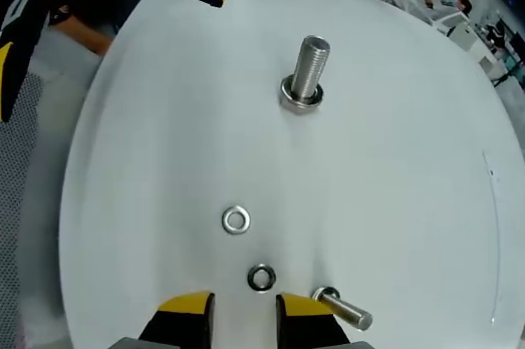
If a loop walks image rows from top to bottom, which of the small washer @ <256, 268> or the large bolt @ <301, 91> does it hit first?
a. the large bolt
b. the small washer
a
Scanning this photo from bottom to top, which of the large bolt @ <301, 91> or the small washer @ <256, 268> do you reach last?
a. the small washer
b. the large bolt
b
